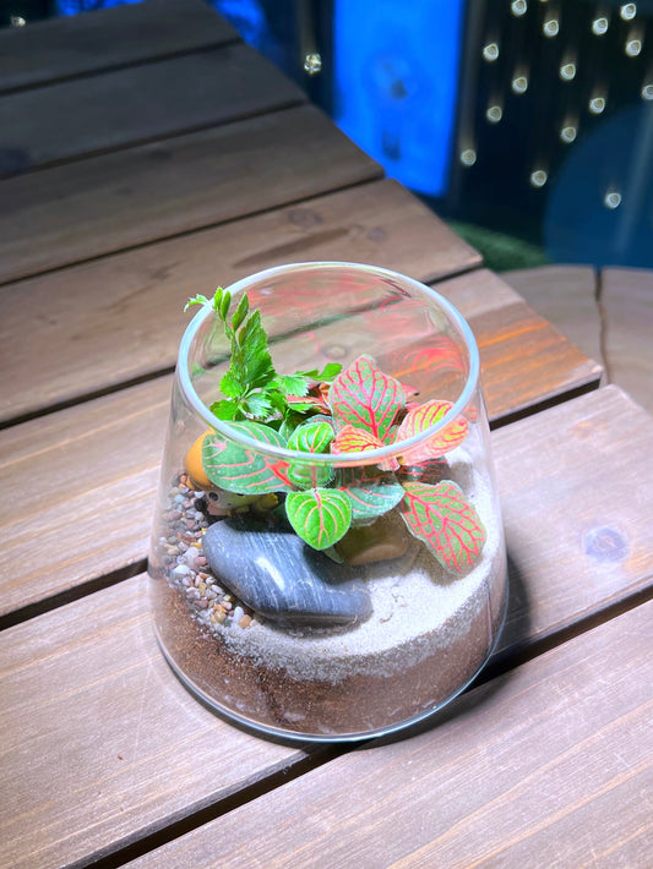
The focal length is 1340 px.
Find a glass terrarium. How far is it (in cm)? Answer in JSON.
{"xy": [326, 504], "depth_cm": 38.1}
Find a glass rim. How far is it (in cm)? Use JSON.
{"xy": [331, 457], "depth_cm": 37.2}
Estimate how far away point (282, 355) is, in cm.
48.5
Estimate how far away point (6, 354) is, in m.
0.56
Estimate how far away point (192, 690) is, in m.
0.44
